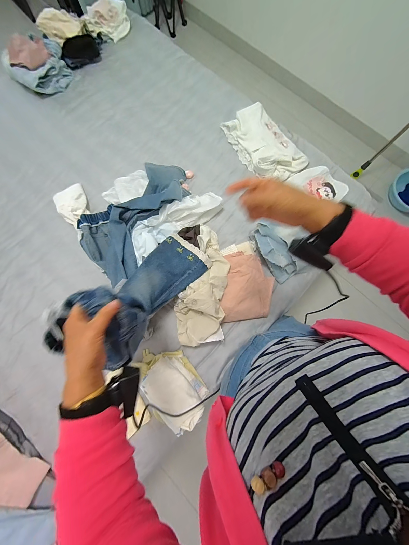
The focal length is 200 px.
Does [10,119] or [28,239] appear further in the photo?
[10,119]

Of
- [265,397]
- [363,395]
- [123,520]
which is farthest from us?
[123,520]

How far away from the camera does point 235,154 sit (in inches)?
36.00

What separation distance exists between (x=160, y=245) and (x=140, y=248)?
70 mm

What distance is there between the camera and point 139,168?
92.0cm

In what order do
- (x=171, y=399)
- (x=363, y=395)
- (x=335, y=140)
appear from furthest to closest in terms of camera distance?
(x=335, y=140) → (x=171, y=399) → (x=363, y=395)

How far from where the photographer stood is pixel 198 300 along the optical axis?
0.68 metres

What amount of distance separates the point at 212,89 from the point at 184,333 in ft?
3.68

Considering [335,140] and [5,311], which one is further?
[335,140]

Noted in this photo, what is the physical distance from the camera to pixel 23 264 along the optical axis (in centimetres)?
81.9

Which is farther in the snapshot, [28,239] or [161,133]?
[161,133]

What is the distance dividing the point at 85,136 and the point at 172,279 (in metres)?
0.81

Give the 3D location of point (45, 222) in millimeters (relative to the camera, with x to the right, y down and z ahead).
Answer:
(-678, -213, 871)

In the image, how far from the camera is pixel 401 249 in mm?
270

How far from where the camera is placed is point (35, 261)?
81.3 cm

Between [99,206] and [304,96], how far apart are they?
177.9 cm

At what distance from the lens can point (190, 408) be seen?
655mm

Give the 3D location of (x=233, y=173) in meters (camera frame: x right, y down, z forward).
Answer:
(0.127, -0.440, 0.910)

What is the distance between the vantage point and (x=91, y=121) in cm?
95.8

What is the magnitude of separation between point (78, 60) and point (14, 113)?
1.358ft

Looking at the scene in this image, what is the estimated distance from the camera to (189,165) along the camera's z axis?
91.8 cm

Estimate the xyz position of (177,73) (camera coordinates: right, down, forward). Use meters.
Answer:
(-0.131, -0.973, 1.000)

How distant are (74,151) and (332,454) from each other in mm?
1239
